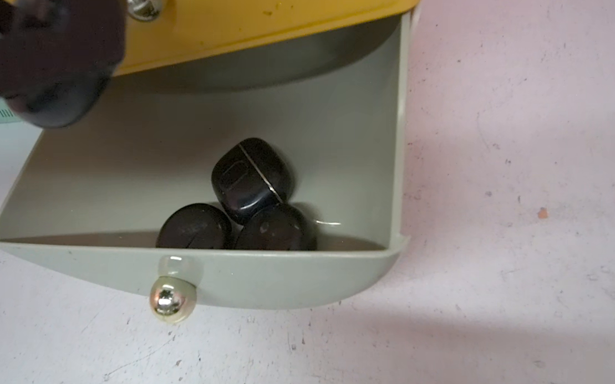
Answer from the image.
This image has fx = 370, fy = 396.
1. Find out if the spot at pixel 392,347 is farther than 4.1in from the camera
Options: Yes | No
Yes
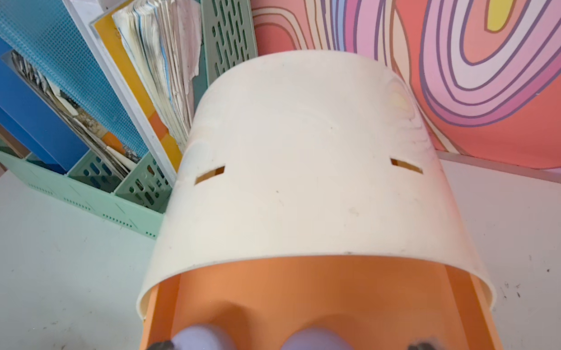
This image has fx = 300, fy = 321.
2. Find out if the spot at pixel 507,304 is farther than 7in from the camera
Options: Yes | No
Yes
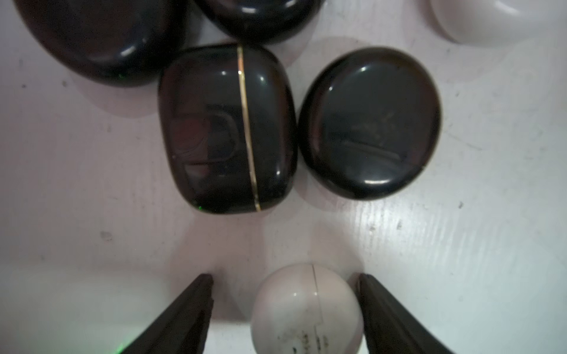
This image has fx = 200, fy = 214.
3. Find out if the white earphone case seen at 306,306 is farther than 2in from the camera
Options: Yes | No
Yes
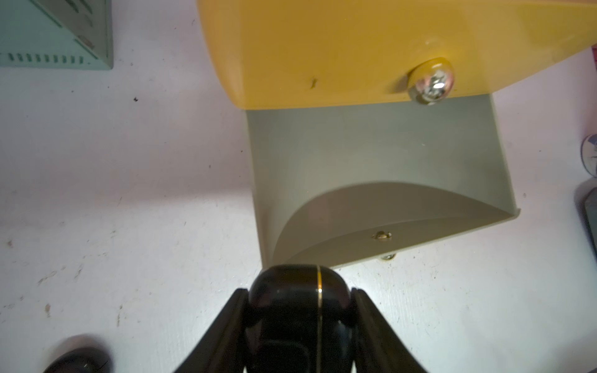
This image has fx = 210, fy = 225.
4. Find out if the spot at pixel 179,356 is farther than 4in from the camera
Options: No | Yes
Yes
